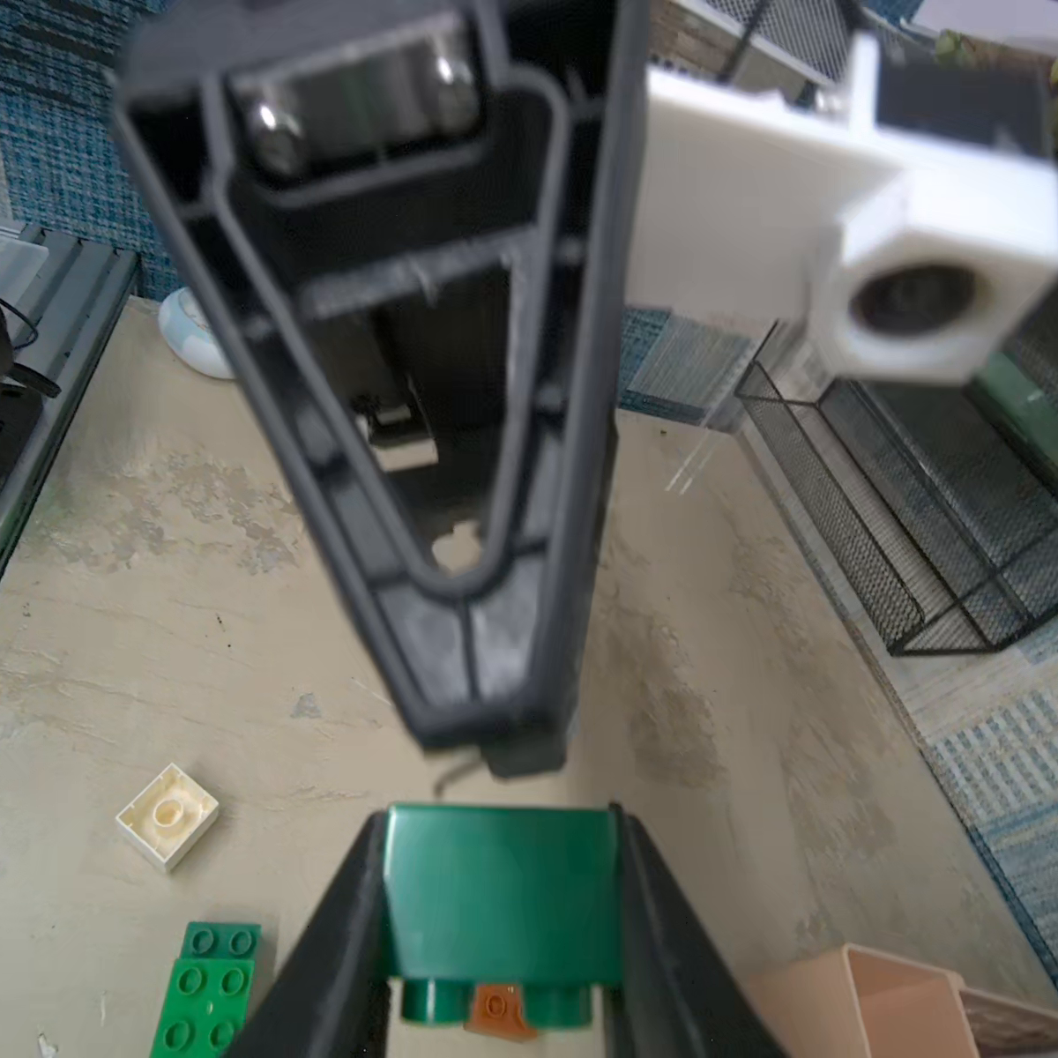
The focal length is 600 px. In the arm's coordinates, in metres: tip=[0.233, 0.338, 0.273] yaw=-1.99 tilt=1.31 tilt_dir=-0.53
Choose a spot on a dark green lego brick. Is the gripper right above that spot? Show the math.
Dark green lego brick: at (500, 894)
Where the gripper would land: (503, 863)
Gap right in the image ≈ -0.003 m
Gap up in the image ≈ -0.007 m
Image right, in the arm's axes = (cos(yaw), sin(yaw)) = (cos(-1.99), sin(-1.99)) = (-0.407, -0.913)
Image up, in the arm's axes = (-sin(yaw), cos(yaw)) = (0.913, -0.407)
Move = gap right × image right + gap up × image up = -0.003 × (-0.407, -0.913) + (-0.007) × (0.913, -0.407) = (-0.005, 0.006) m
Target = tip + move = (0.233, 0.338) + (-0.005, 0.006) = (0.228, 0.344) m
Distance to move = √((-0.005)² + 0.006²) = 0.008 m
Lined up (within 0.02 m)? 0.008 < 0.02, so yes
